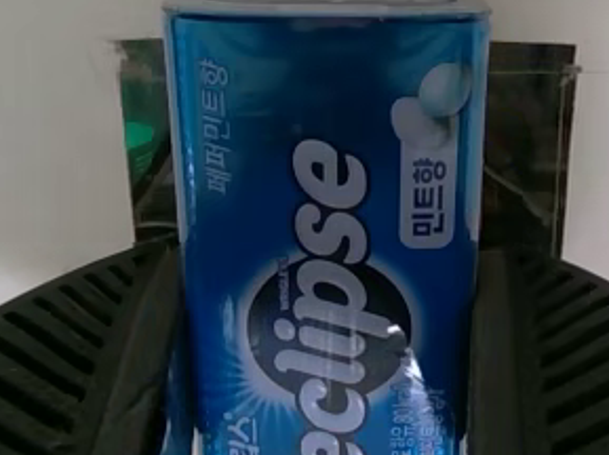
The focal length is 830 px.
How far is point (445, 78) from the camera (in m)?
0.099
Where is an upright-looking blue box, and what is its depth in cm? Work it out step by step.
Position in the image: (329, 112)
Edge pixels: (184, 264), (475, 264)
Apparent size = 475 − 184 = 291 px
Real size ≈ 3.8 cm
Depth = focal length × real size / apparent size = 830 × 3.8 / 291 = 10.8 cm
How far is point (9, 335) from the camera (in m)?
0.096
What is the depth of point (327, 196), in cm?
10.3
